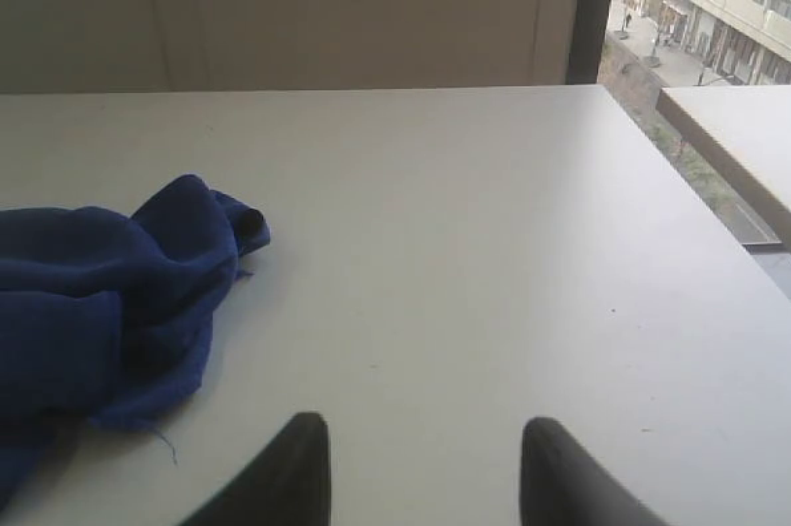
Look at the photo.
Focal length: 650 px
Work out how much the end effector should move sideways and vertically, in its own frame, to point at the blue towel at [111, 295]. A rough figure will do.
left: 15 centimeters; down: 4 centimeters
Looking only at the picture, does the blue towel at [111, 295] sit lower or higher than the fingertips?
higher
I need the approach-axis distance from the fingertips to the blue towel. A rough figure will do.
about 20 centimeters
